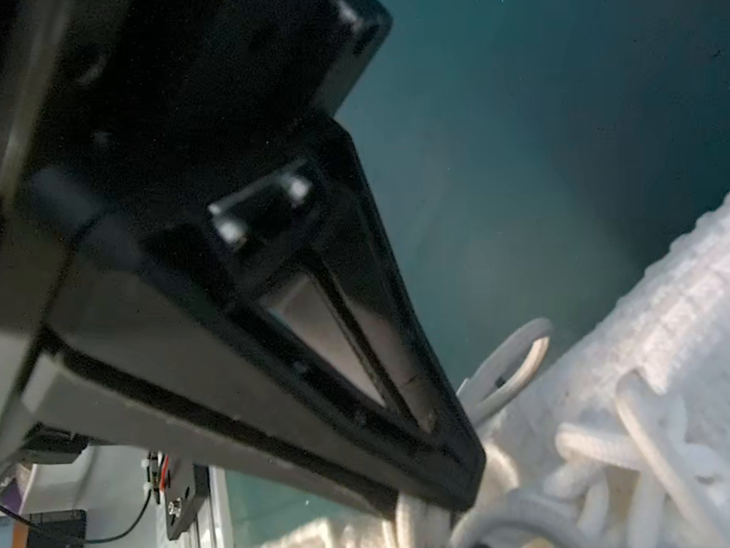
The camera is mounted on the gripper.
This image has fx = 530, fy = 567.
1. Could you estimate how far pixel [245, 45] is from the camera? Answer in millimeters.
88 millimeters
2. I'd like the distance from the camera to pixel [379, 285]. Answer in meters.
0.107 meters
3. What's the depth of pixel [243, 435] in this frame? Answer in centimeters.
9.3 centimeters
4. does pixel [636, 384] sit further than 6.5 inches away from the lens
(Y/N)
N
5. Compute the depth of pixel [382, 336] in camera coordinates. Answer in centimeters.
10.9 centimeters
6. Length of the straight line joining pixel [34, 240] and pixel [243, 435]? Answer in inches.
1.6 inches
